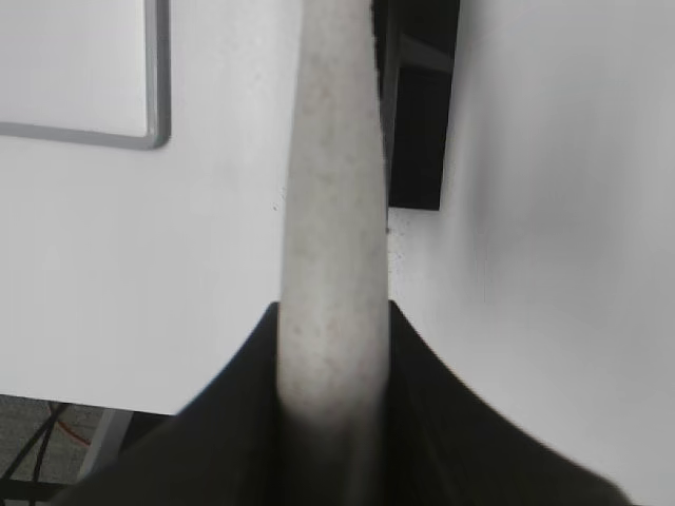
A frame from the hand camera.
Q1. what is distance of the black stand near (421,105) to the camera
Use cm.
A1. Somewhere near 28.3 cm.

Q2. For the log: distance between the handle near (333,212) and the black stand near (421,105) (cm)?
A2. Close to 21.3 cm.

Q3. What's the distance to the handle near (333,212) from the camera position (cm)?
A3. That's 8.5 cm.

